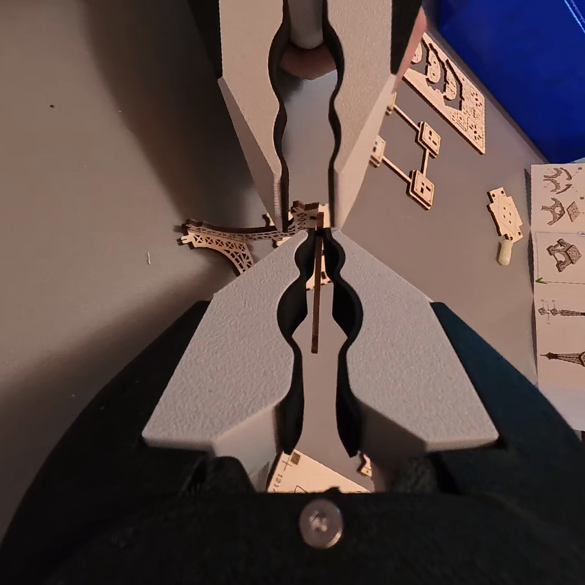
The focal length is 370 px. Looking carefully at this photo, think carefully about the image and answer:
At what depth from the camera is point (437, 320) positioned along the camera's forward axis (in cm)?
8.7

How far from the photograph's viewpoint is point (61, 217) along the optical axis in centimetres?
14.9

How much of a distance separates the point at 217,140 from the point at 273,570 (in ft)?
0.619

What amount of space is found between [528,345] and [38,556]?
373mm

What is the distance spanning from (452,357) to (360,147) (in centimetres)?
9.6

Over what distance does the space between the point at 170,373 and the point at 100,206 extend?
109 mm

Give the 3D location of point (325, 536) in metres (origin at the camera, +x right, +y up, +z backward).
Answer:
(0.005, -0.034, -0.055)

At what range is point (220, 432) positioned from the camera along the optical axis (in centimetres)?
6.8

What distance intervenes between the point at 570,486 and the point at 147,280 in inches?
5.98

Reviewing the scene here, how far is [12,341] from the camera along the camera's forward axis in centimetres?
13.5

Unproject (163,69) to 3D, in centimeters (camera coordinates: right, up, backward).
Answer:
(-6.4, 11.3, -18.5)

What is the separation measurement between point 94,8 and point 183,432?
202 mm

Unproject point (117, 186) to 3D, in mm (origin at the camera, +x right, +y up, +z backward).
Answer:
(-74, 46, -163)

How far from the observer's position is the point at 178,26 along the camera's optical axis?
0.639ft

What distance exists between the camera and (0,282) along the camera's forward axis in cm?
13.6

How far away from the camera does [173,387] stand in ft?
0.250

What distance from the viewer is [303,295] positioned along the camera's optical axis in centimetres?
10.9

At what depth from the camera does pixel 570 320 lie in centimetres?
33.0
